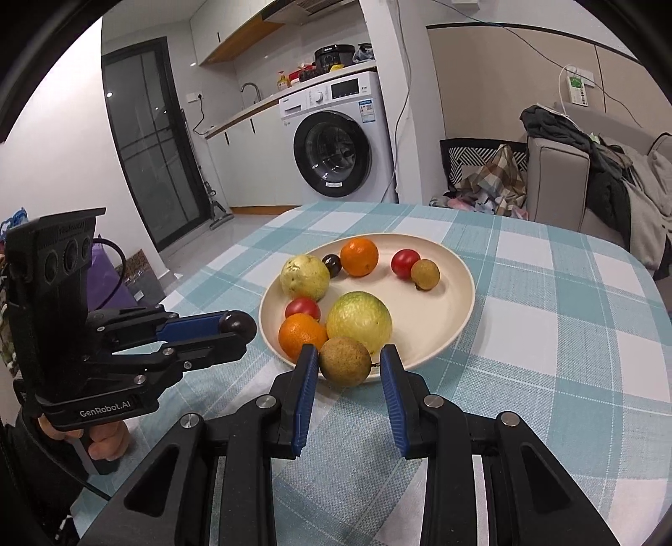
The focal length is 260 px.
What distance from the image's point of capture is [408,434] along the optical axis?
0.069m

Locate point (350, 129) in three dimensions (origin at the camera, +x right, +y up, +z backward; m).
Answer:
(0.008, 0.744, -1.027)

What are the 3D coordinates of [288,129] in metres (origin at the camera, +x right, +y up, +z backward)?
(-0.340, 0.910, -1.226)

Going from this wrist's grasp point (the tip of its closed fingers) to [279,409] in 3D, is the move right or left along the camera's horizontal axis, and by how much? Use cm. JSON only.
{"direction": "left", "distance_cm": 2.4}

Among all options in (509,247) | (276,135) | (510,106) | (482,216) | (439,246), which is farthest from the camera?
(276,135)

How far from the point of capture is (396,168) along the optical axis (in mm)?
1115

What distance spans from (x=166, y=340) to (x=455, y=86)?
5.565 ft

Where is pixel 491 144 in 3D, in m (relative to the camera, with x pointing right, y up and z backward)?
(0.823, 0.842, -1.137)

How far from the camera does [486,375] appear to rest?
0.535ft

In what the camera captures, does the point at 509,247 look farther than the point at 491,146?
No

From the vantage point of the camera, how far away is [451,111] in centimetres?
117.3

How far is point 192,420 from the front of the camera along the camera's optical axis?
0.213 feet

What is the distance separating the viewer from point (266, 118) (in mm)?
1351

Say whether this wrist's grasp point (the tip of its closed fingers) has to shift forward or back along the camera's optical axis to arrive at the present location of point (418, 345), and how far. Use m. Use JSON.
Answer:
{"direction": "forward", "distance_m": 0.067}

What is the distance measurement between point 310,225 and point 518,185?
4.316 ft

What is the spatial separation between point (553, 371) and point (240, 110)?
2.845 meters

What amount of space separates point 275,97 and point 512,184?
1476 millimetres

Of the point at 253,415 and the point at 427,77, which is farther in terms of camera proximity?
the point at 427,77

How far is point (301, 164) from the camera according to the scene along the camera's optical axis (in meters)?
1.297

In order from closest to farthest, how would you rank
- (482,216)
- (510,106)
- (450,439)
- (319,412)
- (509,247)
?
(450,439) → (319,412) → (509,247) → (482,216) → (510,106)

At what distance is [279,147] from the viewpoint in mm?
1458

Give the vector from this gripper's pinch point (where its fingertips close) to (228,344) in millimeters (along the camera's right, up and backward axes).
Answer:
(-74, 4, -14)

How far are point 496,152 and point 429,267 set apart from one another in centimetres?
142.7

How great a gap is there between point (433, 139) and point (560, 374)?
53.34 inches

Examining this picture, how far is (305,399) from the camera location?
87 mm

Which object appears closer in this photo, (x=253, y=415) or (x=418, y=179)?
(x=253, y=415)

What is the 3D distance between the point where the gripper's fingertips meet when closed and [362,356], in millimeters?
12
